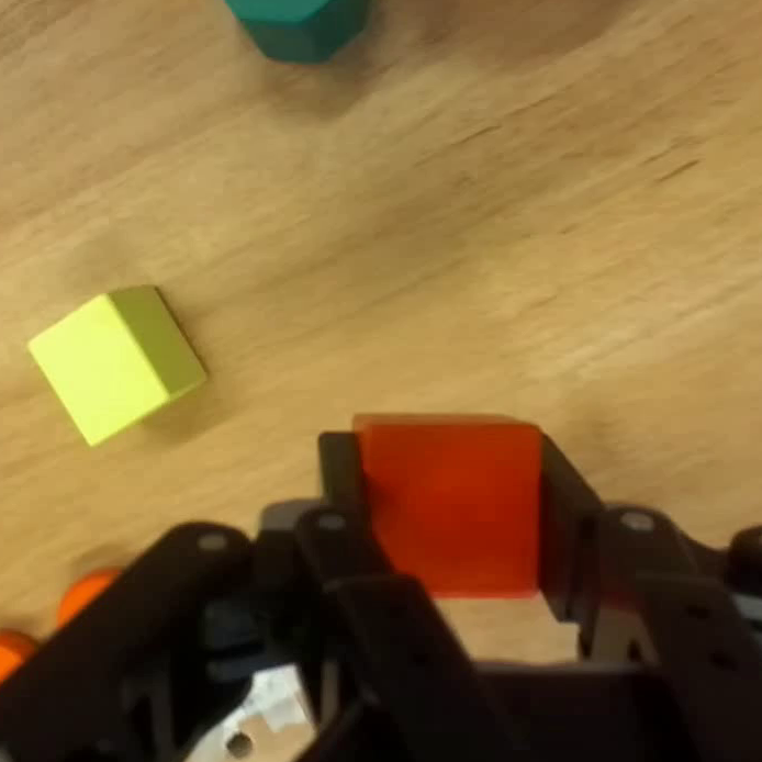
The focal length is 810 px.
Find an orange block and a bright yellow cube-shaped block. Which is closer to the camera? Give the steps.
Orange block: pixel (452, 468), depth ~ 14.6 cm
Bright yellow cube-shaped block: pixel (121, 366), depth ~ 21.9 cm
Comparison: 14.6 < 21.9
Answer: orange block
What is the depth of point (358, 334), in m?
0.24
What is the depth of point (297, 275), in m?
0.24
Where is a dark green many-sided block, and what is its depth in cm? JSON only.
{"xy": [301, 25], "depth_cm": 19.5}
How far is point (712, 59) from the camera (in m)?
0.21
